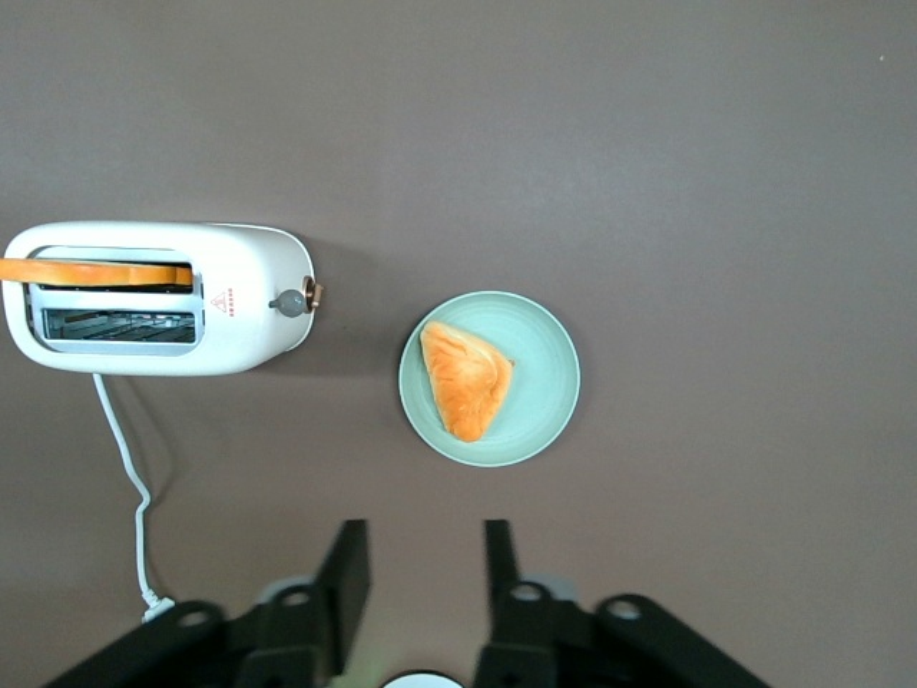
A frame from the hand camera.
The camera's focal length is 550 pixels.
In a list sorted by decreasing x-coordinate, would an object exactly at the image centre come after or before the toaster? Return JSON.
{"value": "before"}

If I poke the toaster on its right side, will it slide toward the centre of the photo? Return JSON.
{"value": "no"}

